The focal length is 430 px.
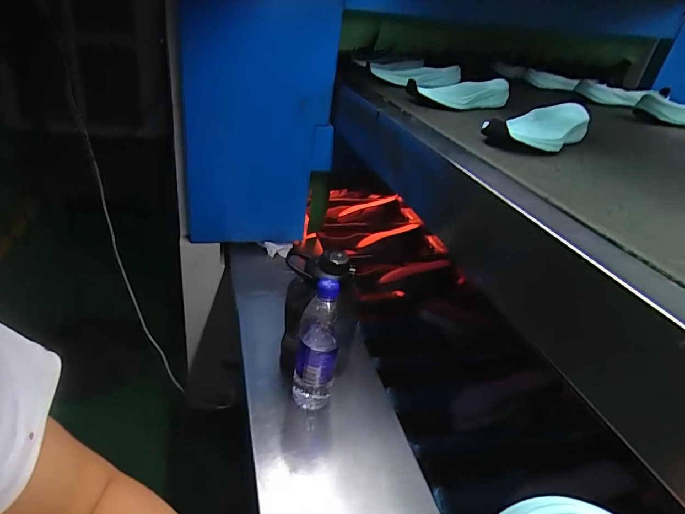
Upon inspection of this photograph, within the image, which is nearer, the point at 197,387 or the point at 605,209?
the point at 605,209

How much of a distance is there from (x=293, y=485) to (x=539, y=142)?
1.903 feet

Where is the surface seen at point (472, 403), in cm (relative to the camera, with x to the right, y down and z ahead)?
(23.0, 26.5, 79.8)

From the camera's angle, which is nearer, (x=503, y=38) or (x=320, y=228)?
(x=503, y=38)

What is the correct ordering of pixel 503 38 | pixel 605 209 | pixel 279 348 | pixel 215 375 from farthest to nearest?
pixel 215 375
pixel 503 38
pixel 279 348
pixel 605 209

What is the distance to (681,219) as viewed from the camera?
1.509 ft

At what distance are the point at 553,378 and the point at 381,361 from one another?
0.300m

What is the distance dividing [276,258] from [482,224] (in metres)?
0.601

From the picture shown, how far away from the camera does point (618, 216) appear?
17.44 inches

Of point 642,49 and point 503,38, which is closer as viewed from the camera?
point 503,38

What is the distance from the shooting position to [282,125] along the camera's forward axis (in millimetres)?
1090

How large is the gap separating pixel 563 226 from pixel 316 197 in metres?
0.824

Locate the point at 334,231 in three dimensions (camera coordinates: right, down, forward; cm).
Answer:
(-3.2, -8.0, 137.1)

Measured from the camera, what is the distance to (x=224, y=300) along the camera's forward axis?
1.174 m

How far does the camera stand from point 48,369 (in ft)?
0.771

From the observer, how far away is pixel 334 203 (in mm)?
1519

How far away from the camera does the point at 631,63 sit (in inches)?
44.56

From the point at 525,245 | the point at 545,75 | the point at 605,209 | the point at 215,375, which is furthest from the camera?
the point at 215,375

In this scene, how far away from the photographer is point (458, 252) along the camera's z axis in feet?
2.178

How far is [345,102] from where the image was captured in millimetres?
849

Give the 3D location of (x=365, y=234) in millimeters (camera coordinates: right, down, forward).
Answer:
(64, -70, 1328)

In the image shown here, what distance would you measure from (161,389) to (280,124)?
0.901m

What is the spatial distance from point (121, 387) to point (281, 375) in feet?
2.726
